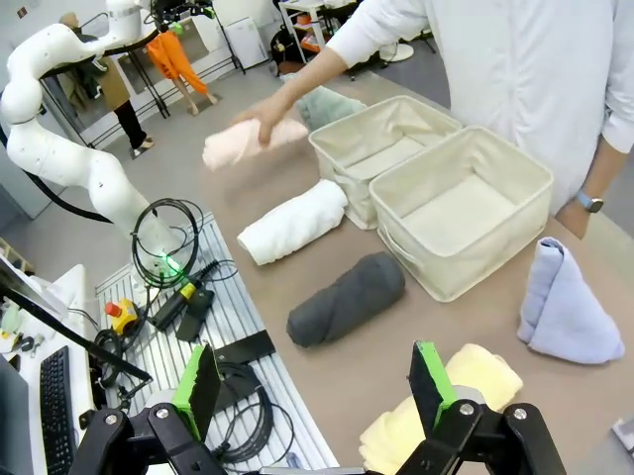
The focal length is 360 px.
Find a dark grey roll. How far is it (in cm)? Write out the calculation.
Pixel: (367, 291)
Opposite edges: (294, 343), (398, 265)
Size in the image = √((398 - 294)² + (343 - 265)²) = 130 px
True size ≈ 21.3 cm
Distance = focal length × true size / size in the image = 360 × 21.3 / 130 = 59.0 cm
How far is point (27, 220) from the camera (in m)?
3.57
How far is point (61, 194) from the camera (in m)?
3.60
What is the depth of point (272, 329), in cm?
65.6
